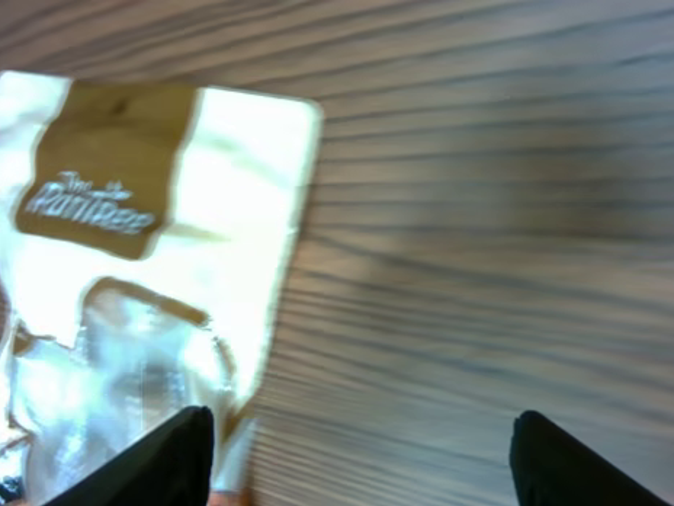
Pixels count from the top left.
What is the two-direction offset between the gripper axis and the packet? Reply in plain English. You point straight at the packet after moving 3.1 inches left and 1.1 inches up.
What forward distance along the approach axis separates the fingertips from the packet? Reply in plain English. Only counting the approach direction, the packet is forward of the fingertip plane by 3.6 inches.
